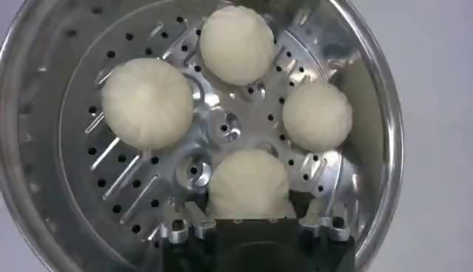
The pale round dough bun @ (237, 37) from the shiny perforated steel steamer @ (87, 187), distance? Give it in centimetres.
~17.5 cm

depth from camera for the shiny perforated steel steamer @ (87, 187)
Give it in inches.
Around 7.6 in.

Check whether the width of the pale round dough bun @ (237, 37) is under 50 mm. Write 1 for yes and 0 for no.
0

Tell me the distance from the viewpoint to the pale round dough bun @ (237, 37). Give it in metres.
Somewhere near 0.207 m.

